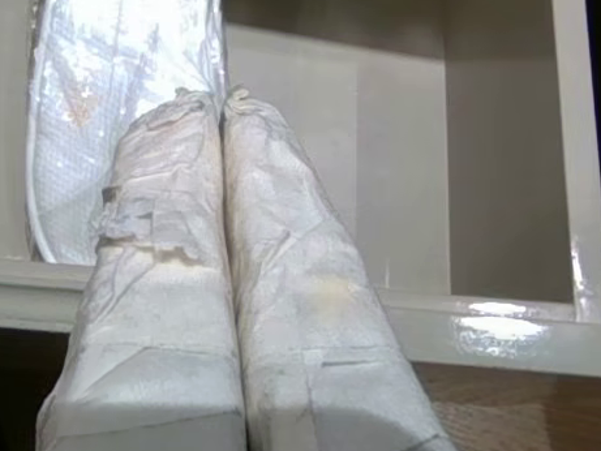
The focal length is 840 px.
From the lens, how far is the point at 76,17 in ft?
1.359

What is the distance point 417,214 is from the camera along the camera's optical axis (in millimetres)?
477

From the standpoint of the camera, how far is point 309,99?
0.482m

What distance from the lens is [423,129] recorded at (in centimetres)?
48.7

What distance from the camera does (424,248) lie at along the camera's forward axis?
1.552ft

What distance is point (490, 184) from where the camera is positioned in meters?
0.417

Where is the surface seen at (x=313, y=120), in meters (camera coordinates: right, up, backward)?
(0.005, 0.059, -0.479)

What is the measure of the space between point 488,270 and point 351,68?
143 millimetres

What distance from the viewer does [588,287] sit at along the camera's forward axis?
335 millimetres

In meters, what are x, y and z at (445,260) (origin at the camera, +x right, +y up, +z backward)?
(0.074, -0.018, -0.473)

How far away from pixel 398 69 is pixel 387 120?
3.1 centimetres

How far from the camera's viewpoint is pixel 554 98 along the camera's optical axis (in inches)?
13.78

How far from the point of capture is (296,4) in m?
0.491

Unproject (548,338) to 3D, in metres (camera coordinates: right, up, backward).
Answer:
(0.074, -0.034, -0.279)
